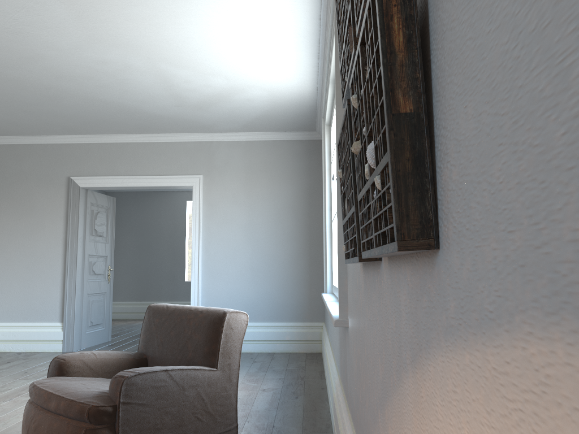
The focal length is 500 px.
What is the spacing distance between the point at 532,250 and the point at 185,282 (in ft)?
33.7

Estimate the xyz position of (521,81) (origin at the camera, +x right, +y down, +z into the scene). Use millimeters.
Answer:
(192, -110, 416)

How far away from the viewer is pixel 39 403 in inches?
93.1

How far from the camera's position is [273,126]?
610 cm

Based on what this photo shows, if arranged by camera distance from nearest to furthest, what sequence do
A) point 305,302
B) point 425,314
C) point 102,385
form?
point 425,314 → point 102,385 → point 305,302

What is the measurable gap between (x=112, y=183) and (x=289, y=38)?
11.8ft

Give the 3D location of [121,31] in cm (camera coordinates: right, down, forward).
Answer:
(-123, -133, 365)

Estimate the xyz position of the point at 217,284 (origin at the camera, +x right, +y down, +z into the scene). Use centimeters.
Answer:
(-89, 88, 625)

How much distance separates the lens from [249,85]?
4747 millimetres

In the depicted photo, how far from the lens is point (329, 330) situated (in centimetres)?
457

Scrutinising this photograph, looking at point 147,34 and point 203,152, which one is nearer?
point 147,34

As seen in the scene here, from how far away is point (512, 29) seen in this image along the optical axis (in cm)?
43

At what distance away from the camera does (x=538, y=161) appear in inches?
15.2

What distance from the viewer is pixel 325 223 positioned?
4.95 m

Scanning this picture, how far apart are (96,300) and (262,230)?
98.5 inches

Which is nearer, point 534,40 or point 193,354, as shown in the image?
point 534,40

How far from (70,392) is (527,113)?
7.95 ft

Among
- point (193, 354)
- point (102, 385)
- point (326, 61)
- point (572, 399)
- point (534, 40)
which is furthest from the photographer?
point (326, 61)

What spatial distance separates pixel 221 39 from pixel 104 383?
2.54 meters

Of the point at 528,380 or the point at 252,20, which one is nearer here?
the point at 528,380

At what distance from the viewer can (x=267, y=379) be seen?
15.1 feet

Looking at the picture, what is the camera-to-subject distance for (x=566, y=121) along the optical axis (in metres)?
0.34

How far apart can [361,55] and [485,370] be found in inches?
25.1
